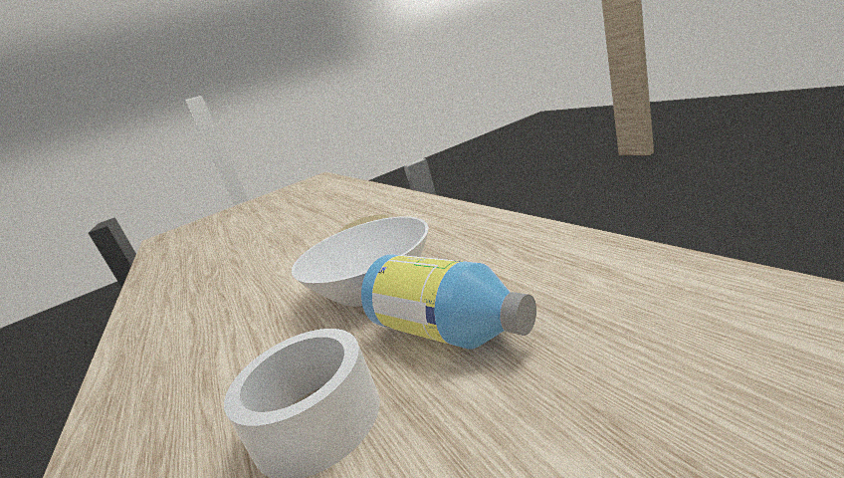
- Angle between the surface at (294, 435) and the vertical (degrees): 0 deg
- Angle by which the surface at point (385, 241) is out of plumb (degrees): 35 deg
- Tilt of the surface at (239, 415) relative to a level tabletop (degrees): 0 deg
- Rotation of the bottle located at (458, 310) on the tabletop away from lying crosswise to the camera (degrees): 40 deg
